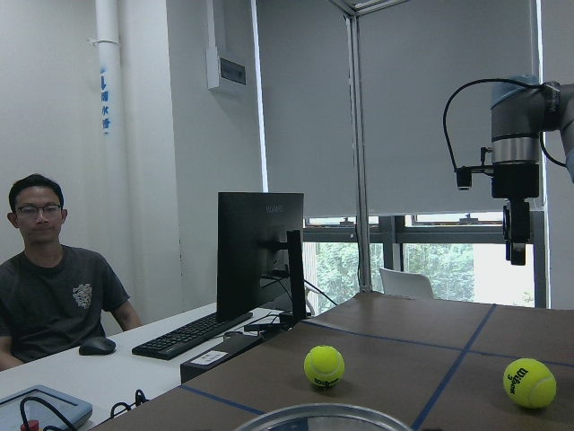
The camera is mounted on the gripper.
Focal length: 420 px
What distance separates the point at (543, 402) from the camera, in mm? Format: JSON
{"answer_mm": 580}

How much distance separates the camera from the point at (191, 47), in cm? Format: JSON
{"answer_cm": 239.4}

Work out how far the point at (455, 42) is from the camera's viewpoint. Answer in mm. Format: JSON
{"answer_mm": 2263}

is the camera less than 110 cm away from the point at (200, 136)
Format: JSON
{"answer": false}

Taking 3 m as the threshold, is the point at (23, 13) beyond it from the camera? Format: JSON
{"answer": false}

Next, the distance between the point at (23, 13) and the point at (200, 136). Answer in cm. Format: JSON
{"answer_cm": 109.6}

